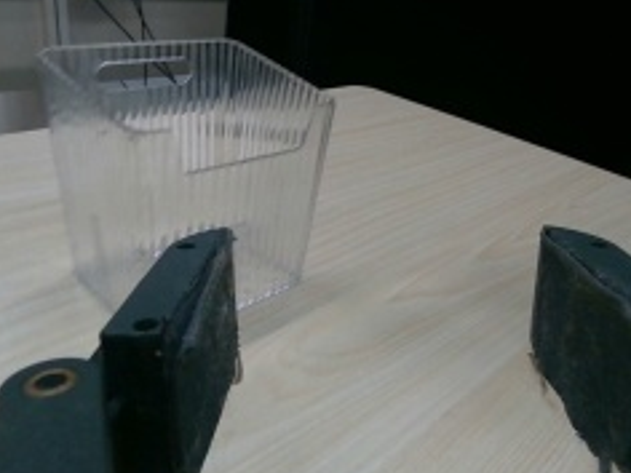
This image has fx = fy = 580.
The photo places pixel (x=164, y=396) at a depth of 2.8 inches.
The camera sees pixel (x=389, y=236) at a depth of 15.3 inches.
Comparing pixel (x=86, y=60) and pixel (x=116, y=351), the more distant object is pixel (x=86, y=60).
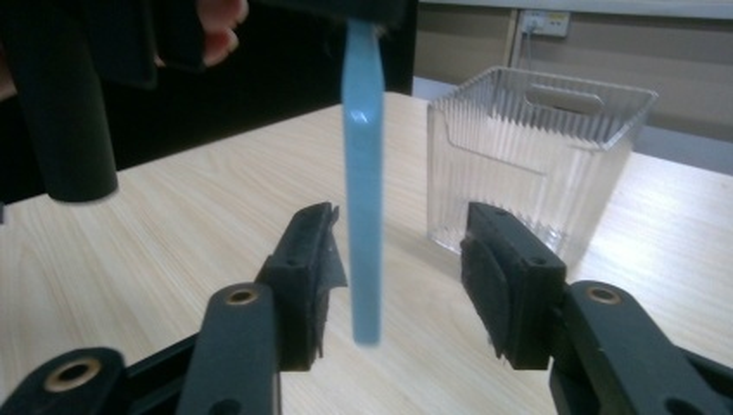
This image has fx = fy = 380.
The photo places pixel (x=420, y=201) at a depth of 12.9 inches.
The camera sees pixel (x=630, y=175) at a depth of 14.1 inches.
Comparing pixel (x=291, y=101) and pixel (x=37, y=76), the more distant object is pixel (x=291, y=101).
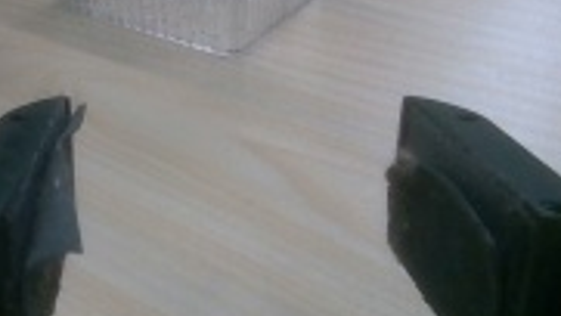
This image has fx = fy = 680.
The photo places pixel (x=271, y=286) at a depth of 6.8 inches.
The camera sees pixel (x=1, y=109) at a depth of 8.7 inches.
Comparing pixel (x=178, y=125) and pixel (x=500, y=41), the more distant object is pixel (x=500, y=41).
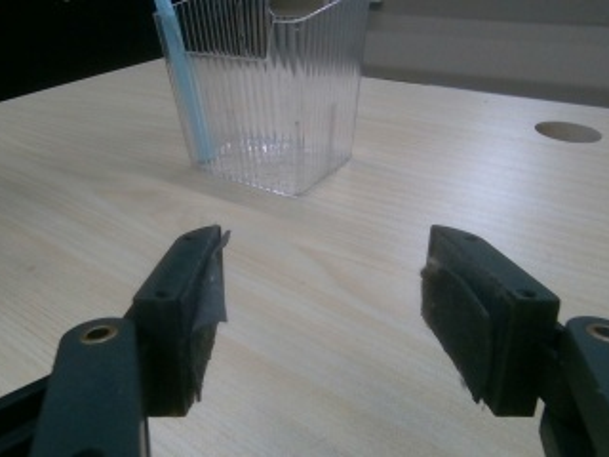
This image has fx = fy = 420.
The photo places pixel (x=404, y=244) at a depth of 8.6 inches.
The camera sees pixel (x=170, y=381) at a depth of 2.8 inches.
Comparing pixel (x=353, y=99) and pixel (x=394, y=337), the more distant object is pixel (x=353, y=99).
